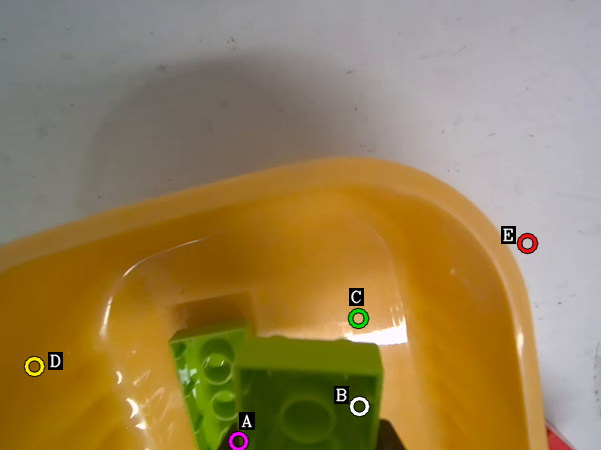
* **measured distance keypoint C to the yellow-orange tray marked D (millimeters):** 121
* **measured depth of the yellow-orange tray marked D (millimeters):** 122
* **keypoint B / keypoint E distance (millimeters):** 123
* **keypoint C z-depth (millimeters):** 152
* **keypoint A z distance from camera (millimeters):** 82
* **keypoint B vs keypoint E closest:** keypoint B
